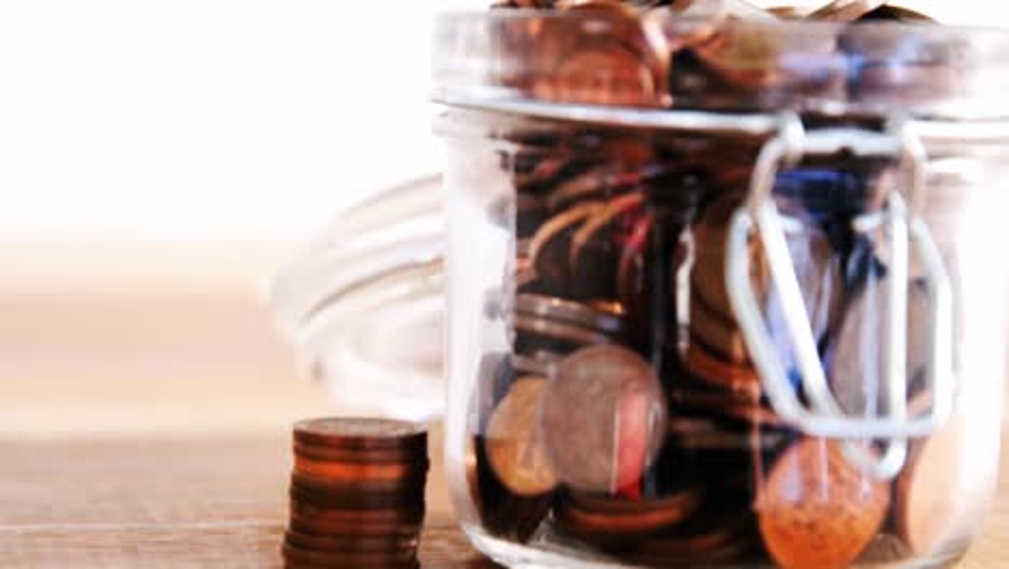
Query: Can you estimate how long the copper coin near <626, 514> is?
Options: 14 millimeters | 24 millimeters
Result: 24 millimeters
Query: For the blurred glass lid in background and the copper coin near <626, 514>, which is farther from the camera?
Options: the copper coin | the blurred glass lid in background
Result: the blurred glass lid in background
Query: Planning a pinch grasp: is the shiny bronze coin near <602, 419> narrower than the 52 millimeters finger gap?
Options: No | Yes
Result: Yes
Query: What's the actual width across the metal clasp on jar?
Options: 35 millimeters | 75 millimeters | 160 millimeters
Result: 35 millimeters
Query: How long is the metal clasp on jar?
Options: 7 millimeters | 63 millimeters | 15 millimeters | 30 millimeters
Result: 63 millimeters
